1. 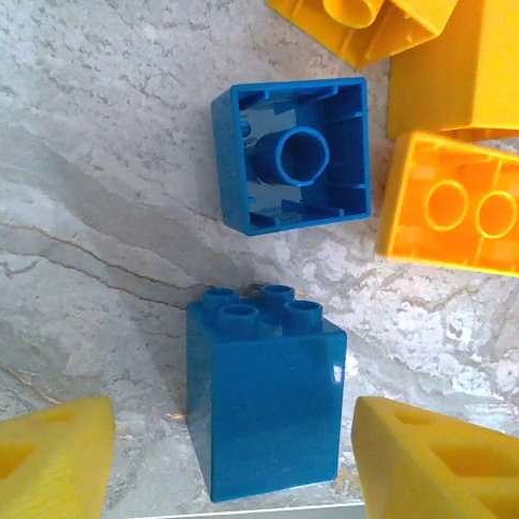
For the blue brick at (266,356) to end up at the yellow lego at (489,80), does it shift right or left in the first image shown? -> Right.
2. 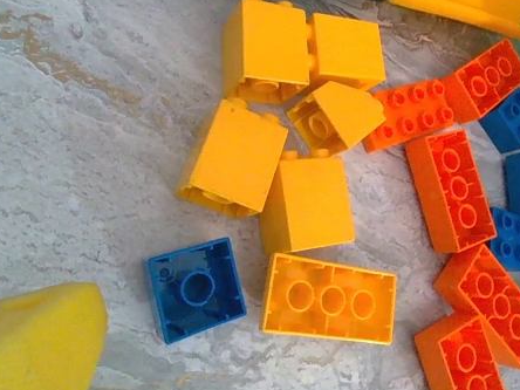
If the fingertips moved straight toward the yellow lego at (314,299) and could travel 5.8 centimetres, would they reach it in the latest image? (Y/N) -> N.
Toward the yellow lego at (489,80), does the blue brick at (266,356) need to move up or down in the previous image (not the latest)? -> Up.
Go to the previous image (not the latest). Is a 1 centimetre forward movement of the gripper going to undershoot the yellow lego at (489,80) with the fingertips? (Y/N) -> Y.
